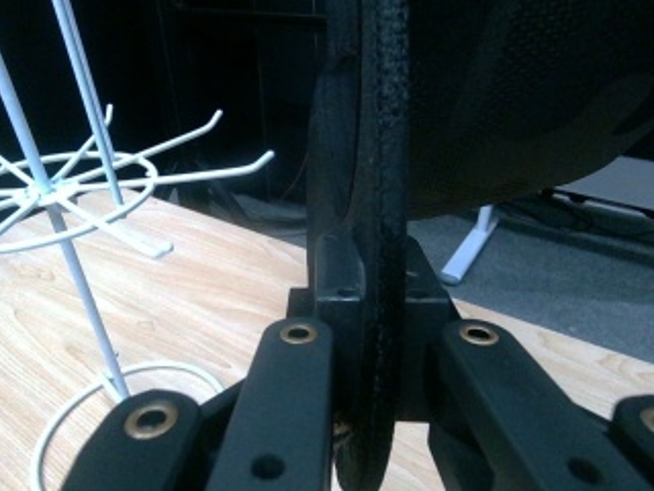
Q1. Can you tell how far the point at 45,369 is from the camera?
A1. 373 mm

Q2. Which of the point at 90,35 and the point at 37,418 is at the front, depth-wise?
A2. the point at 37,418

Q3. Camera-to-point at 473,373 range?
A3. 65 mm

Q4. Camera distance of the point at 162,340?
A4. 405 mm

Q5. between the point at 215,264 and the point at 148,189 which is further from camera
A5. the point at 215,264

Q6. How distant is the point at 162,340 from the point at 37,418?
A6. 110 mm

